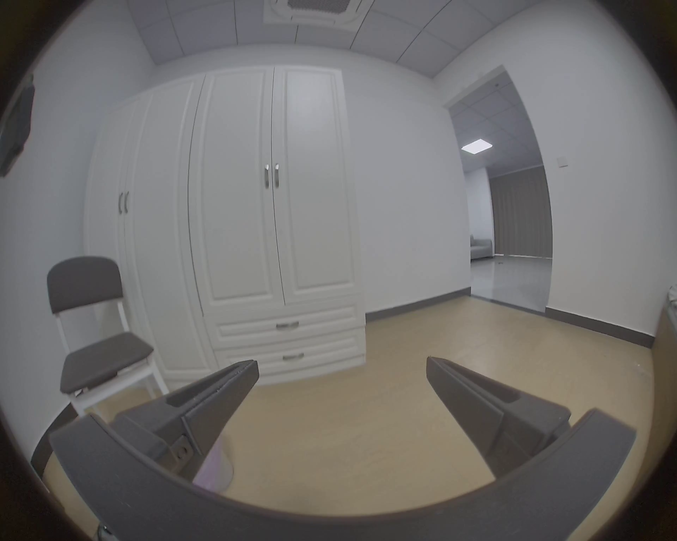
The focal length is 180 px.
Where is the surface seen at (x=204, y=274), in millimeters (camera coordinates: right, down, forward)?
(-605, 17, 706)

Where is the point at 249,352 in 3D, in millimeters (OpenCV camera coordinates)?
(-440, 399, 803)

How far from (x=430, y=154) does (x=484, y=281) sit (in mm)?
2160

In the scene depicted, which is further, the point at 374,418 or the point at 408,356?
the point at 408,356

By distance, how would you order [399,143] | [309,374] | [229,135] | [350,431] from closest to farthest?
[350,431], [229,135], [309,374], [399,143]

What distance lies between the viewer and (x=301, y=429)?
1.924 ft

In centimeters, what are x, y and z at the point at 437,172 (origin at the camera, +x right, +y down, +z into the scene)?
(103.3, -103.5, 161.9)

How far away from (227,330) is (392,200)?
1.539 metres

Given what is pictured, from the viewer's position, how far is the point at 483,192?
4432 mm

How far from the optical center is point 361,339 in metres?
0.963

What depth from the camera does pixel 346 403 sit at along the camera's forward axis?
2.357ft

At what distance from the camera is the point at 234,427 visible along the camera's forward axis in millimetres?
559

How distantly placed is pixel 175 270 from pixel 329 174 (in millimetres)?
852

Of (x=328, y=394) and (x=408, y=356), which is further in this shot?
(x=408, y=356)

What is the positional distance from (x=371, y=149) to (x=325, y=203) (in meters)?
0.991

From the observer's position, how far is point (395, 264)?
160.1 centimetres

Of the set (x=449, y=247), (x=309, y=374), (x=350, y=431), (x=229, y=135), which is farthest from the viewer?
(x=449, y=247)

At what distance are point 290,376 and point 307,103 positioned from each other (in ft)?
4.716

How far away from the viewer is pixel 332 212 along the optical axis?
840mm

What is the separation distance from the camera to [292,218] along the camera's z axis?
2.603ft

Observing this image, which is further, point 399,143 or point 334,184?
point 399,143

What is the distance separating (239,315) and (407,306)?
1474 mm

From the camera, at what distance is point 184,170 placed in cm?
61.3
